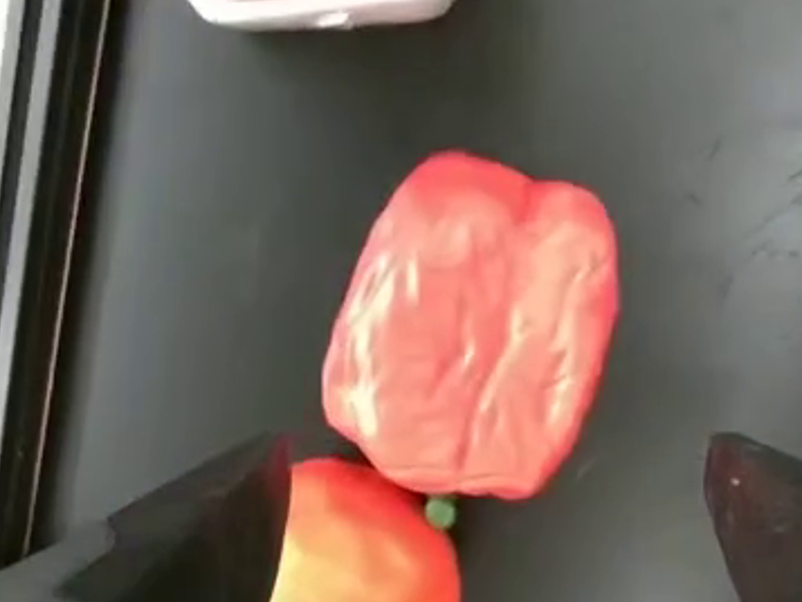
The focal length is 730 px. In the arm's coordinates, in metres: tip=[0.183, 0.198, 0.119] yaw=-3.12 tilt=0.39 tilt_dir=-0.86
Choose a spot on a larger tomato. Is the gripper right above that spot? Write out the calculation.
Larger tomato: at (475, 329)
Going straight down, the gripper lands at: (545, 406)
Error right in the image ≈ -0.016 m
Error up in the image ≈ 0.017 m
Image right, in the arm's axes = (cos(yaw), sin(yaw)) = (cos(-3.12), sin(-3.12)) = (-1.000, -0.022)
Image up, in the arm's axes = (-sin(yaw), cos(yaw)) = (0.022, -1.000)
Move = error right · image right + error up · image up = -0.016 · (-1.000, -0.022) + 0.017 · (0.022, -1.000) = (0.016, -0.017) m
Goal = tip + move = (0.183, 0.198) + (0.016, -0.017) = (0.199, 0.181) m
Distance to move = √(0.016² + (-0.017)²) = 0.023 m
Lined up (within 0.02 m)? 0.023 ≥ 0.02, so no
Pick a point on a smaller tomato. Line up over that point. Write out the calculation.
Smaller tomato: at (362, 596)
Going straight down, the gripper lands at: (545, 406)
Error right in the image ≈ -0.043 m
Error up in the image ≈ -0.047 m
Image right, in the arm's axes = (cos(yaw), sin(yaw)) = (cos(-3.12), sin(-3.12)) = (-1.000, -0.022)
Image up, in the arm's axes = (-sin(yaw), cos(yaw)) = (0.022, -1.000)
Move = error right · image right + error up · image up = -0.043 · (-1.000, -0.022) + (-0.047) · (0.022, -1.000) = (0.042, 0.048) m
Goal = tip + move = (0.183, 0.198) + (0.042, 0.048) = (0.225, 0.246) m
Distance to move = √(0.042² + 0.048²) = 0.064 m
Lined up before moving (within 0.02 m)? 0.064 ≥ 0.02, so no
